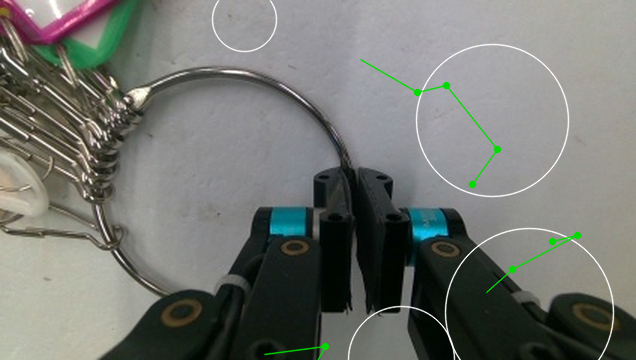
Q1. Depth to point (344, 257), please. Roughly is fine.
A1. Roughly 71 millimetres.

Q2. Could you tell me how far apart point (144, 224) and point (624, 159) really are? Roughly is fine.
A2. Roughly 159 millimetres.

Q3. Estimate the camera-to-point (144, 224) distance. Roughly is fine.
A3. Roughly 116 millimetres.

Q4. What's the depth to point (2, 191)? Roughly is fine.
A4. Roughly 101 millimetres.

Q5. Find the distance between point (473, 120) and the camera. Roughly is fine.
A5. Roughly 98 millimetres.

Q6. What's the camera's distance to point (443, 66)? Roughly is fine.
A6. Roughly 94 millimetres.

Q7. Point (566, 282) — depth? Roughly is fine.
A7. Roughly 113 millimetres.

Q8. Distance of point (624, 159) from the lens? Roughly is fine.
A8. Roughly 99 millimetres.

